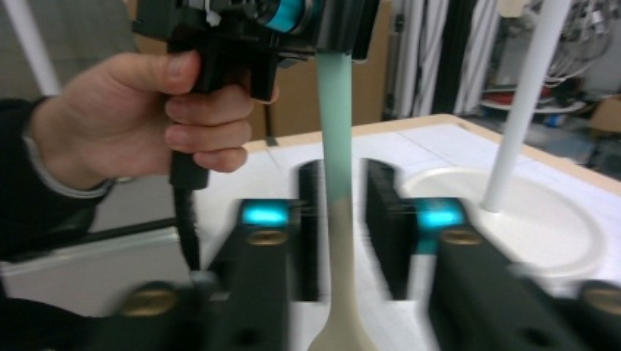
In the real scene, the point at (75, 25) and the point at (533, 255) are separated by 8 feet, point to point.
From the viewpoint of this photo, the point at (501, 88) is 9 feet away.
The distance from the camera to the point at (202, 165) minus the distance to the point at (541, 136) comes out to -7 feet.
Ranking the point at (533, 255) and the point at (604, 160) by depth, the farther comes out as the point at (604, 160).
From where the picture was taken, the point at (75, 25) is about 6 feet away.
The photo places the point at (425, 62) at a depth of 4 feet.
